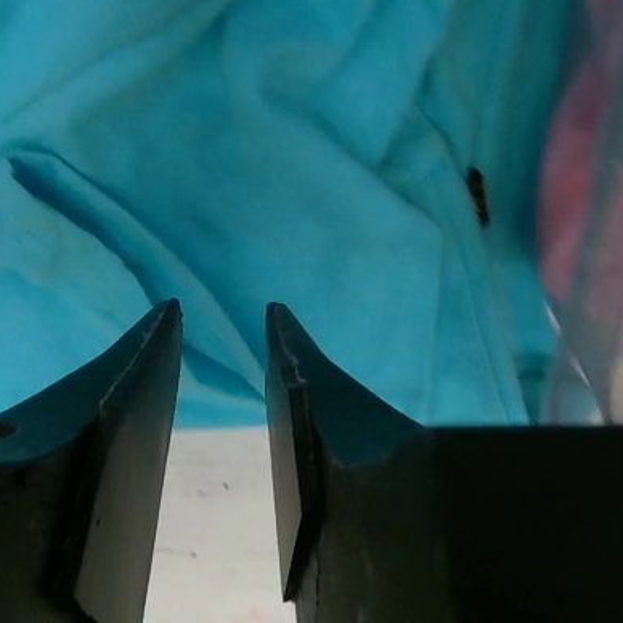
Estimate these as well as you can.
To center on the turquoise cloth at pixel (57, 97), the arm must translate left.
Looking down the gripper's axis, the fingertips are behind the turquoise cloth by 55mm.
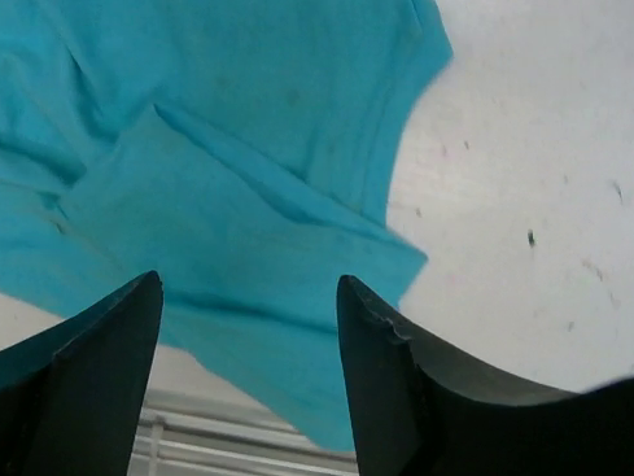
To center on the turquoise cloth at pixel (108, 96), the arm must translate left.
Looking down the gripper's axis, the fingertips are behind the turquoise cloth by 119mm.
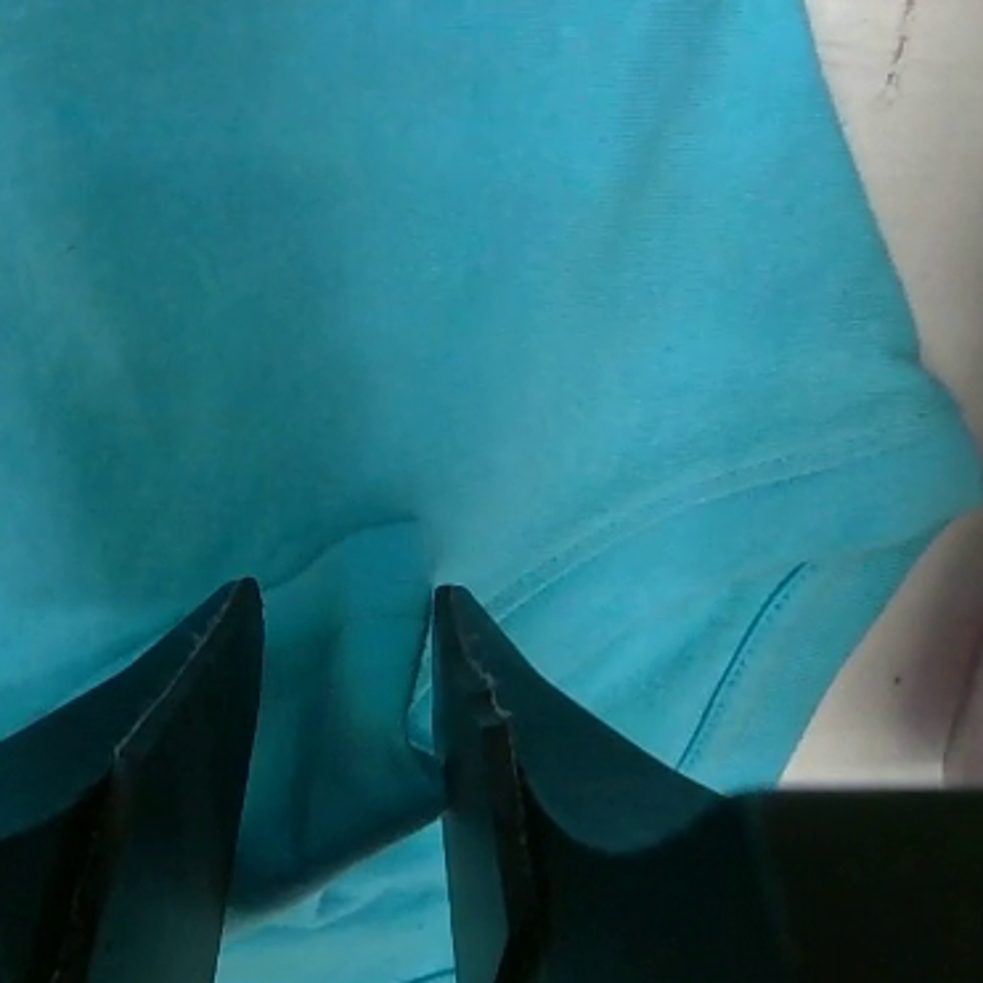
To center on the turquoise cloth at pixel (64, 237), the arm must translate left.
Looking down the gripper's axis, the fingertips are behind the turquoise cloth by 27mm.
